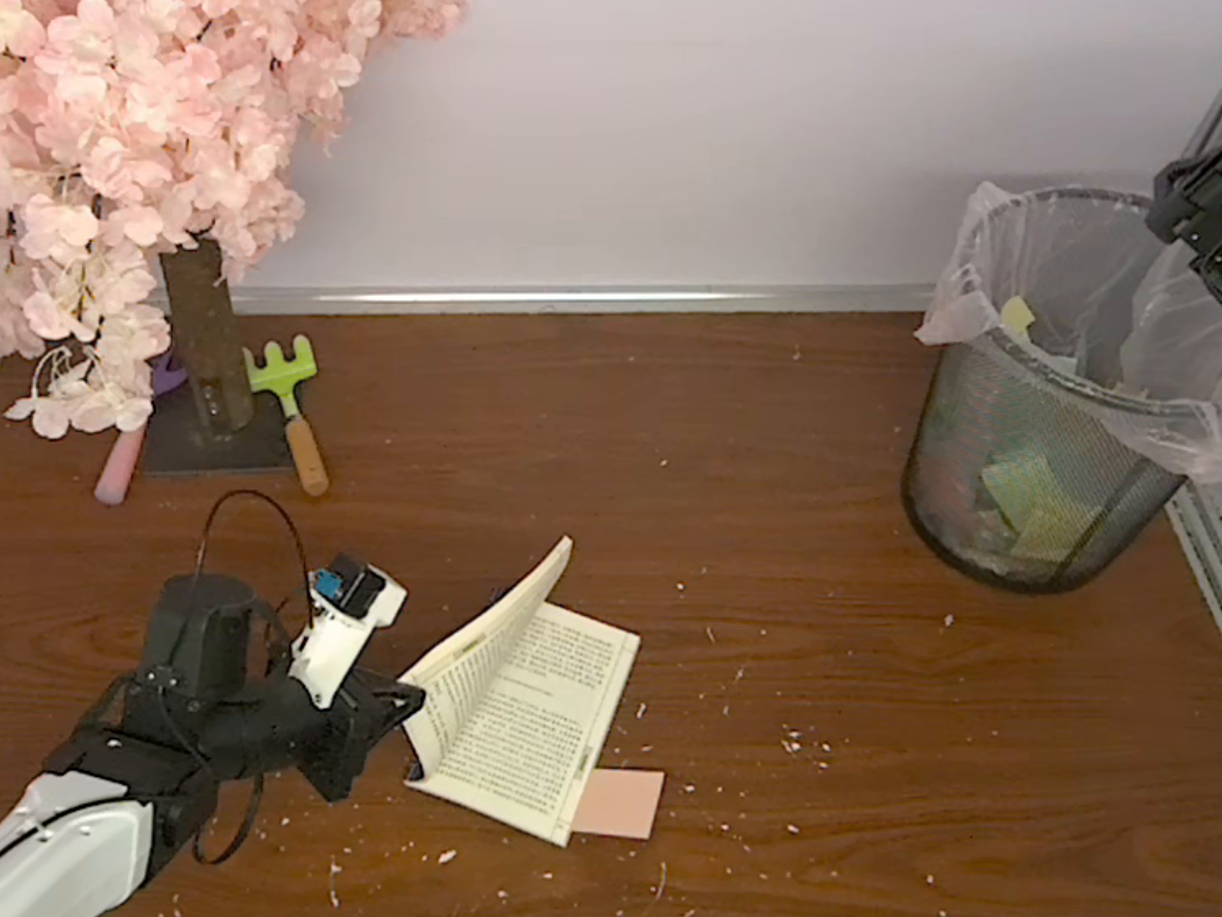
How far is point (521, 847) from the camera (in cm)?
87.8
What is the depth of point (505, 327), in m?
1.216
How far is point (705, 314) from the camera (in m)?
1.228
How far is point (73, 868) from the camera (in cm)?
56.0
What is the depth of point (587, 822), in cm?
87.7
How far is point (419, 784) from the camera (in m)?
0.897
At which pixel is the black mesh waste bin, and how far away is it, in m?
(1025, 477), 0.943 m
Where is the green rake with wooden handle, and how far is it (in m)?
(278, 373), 1.164 m
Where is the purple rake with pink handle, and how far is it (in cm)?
(112, 487), 107.4 cm
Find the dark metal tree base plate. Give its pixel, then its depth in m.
(176, 444), 1.128 m
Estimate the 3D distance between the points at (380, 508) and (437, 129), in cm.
51.0
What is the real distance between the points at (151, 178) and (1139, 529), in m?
0.818
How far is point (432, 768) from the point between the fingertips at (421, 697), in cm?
7.1
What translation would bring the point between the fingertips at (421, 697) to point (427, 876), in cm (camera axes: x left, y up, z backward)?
-0.4, -13.5, -1.9
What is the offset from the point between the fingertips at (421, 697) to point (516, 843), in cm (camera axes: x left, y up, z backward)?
-6.9, -11.5, -3.1
